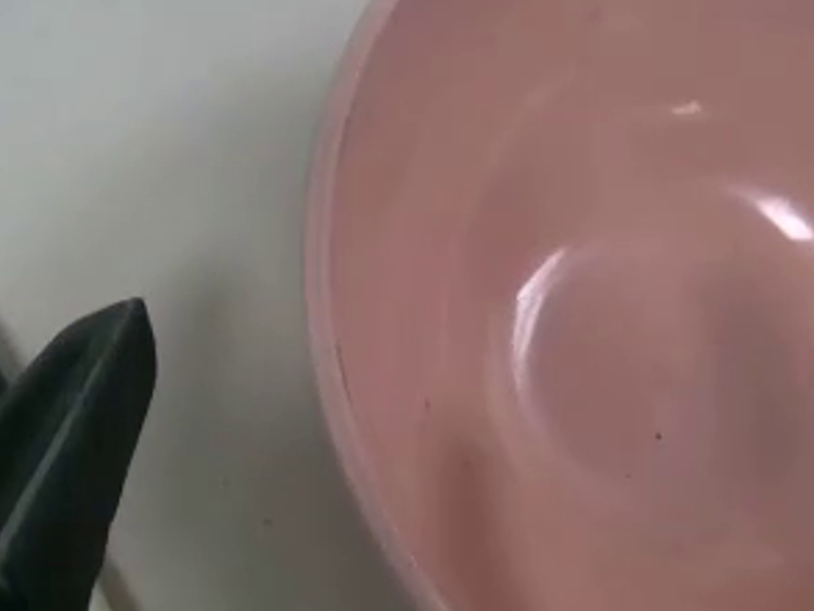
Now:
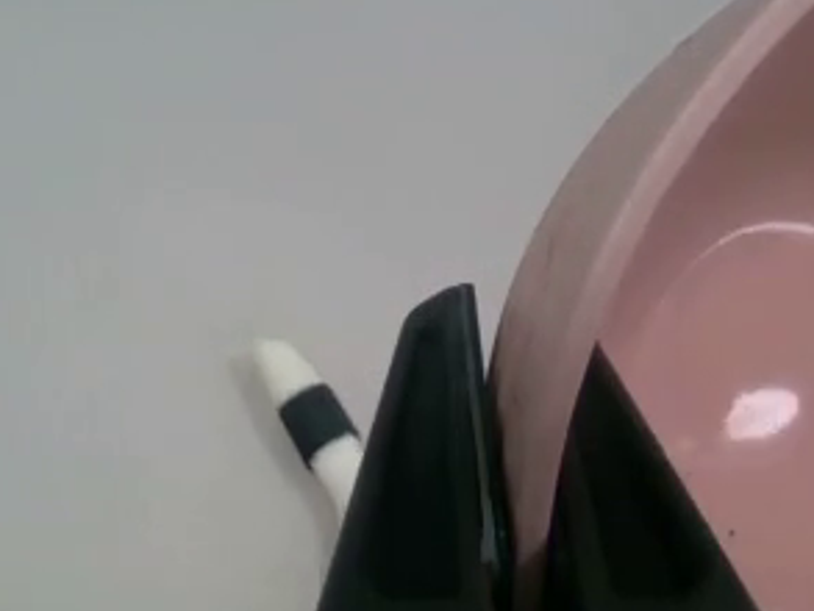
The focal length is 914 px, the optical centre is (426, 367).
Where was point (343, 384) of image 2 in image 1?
[7, 291]
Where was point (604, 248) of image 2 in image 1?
moved
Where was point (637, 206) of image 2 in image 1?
moved
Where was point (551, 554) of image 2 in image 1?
on the gripper
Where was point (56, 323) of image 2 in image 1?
out of view
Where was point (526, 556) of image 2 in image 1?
on the gripper
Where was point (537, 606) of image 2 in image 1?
on the gripper
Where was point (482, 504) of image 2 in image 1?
on the gripper
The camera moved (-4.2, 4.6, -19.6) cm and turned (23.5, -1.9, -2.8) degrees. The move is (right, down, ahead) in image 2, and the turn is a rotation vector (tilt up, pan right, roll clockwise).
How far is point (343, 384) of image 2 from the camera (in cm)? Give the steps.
Match in image 1: (7, 291)
Lens distortion: small
Without the rotation = (7, 291) rotated by (-23.5, 1.9, 2.8) degrees = (20, 654)
Parallax in x = 20 − 343 = -323 px
Pixels from centre = 20 − 426 = -406 px
Depth = (focal length × move right − pixels from centre × move ahead) / parallax = (914 × (-4.2) − (-406) × (-19.6)) / (-323) = (-3838.8 − 7957.6) / (-323) = -11796.4 / (-323) = 36.5 cm
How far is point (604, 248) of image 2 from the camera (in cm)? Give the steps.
Match in image 1: it moved, so can't triangulate
Depth ≈ 7.8 cm
